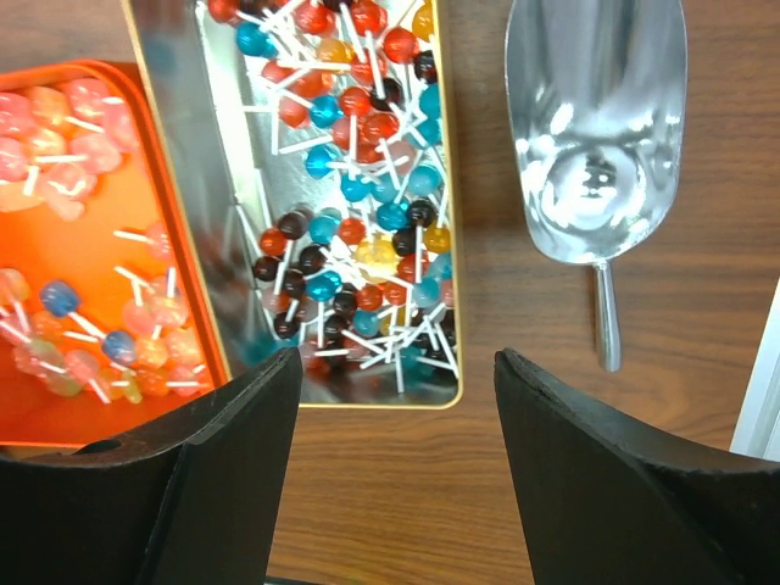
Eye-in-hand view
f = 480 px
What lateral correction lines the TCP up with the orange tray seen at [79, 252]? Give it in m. left by 0.187m
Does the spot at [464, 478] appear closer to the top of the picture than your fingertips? no
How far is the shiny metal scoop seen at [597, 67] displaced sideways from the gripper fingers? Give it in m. right by 0.071m
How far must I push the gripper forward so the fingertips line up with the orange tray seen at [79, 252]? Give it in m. 0.118m
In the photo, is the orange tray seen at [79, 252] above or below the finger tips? above
